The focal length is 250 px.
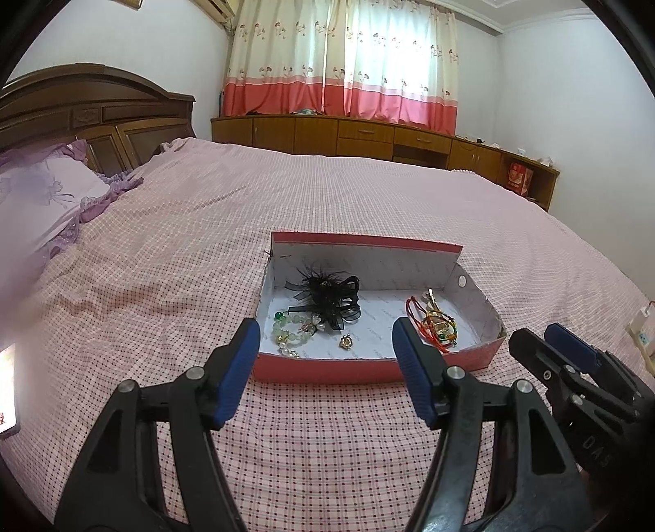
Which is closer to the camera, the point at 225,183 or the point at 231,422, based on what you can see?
the point at 231,422

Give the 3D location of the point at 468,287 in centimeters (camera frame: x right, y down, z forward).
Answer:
(20.2, 3.6, 30.9)

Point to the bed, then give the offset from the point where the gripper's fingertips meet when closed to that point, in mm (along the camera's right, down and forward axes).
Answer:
(327,197), offset (12, -208, 527)

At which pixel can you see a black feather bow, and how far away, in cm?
(329, 297), 28.1 cm

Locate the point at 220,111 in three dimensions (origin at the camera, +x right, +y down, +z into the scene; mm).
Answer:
(-949, -1392, 1892)

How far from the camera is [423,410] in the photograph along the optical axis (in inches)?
2.60

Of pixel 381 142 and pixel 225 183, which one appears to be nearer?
pixel 225 183

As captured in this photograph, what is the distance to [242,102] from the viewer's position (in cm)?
187.6

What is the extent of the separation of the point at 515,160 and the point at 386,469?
2459 mm

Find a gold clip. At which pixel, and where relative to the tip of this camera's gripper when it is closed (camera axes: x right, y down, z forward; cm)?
[430,297], offset (14.9, 1.5, 19.7)

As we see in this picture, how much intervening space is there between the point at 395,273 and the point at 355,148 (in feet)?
6.404

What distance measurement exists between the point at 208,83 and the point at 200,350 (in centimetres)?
221.5

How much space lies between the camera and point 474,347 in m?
0.204

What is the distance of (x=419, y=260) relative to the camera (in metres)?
0.330

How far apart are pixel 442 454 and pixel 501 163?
2.509 m

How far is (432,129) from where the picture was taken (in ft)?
7.059

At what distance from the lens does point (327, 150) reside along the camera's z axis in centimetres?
200.7

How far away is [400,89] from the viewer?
2016 mm

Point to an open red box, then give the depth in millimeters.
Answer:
[327, 370], 201 millimeters

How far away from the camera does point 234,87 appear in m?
1.789

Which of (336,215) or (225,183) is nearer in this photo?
(336,215)

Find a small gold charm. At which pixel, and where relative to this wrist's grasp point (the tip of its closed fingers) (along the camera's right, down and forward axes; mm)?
(346, 342), offset (25, 53, 134)

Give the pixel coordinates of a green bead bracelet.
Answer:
[288, 332]
